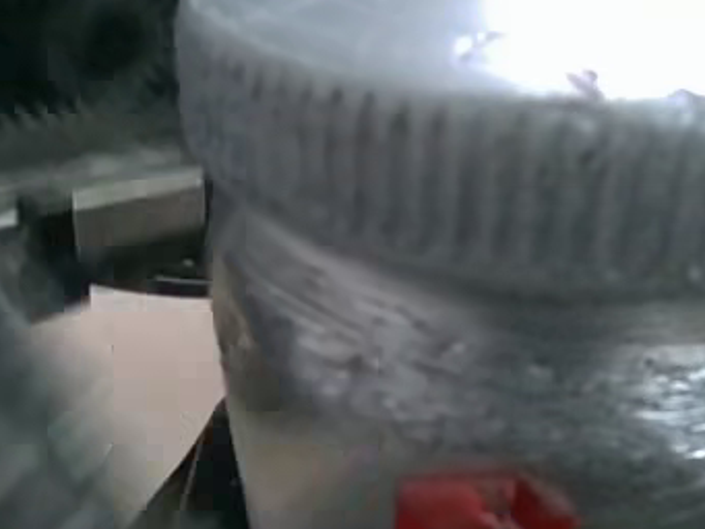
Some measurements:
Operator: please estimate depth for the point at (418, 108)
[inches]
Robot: Roughly 2.0 in
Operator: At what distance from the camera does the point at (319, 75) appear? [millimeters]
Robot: Roughly 53 mm
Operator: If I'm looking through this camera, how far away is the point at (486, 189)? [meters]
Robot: Roughly 0.050 m
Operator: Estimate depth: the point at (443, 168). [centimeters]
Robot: Roughly 5.1 cm
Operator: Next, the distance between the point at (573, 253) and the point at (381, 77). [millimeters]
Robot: Roughly 16 mm
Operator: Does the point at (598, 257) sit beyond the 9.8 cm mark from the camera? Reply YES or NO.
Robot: NO
